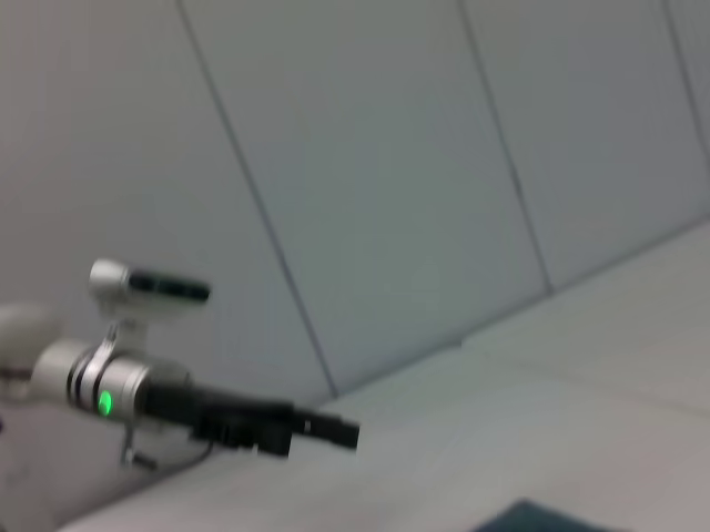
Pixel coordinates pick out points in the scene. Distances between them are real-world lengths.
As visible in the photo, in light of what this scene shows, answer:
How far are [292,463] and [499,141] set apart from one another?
1.665ft

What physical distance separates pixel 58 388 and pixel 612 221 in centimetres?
80.6

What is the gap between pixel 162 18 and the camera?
0.756 meters

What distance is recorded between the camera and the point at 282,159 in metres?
0.819

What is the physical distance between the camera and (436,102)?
2.903ft

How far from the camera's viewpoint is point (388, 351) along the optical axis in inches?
35.87

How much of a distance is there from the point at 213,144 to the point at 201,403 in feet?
1.315

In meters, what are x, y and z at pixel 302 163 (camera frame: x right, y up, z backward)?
(-0.074, 0.129, -0.829)

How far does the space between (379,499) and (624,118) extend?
27.06 inches

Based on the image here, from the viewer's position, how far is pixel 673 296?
83.6 cm

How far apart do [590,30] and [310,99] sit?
0.425 meters

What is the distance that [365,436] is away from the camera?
2.435 feet

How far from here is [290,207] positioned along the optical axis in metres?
0.830

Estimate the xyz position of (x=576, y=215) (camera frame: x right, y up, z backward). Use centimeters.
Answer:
(31.4, 7.7, -99.2)

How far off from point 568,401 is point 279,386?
366 mm

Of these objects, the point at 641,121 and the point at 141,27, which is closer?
the point at 141,27

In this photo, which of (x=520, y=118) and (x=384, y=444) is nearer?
(x=384, y=444)

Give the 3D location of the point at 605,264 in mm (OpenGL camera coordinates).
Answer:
(367, 5, -1021)

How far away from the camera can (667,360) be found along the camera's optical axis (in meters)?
0.676

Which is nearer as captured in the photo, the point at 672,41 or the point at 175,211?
the point at 175,211

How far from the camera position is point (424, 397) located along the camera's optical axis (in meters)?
0.793
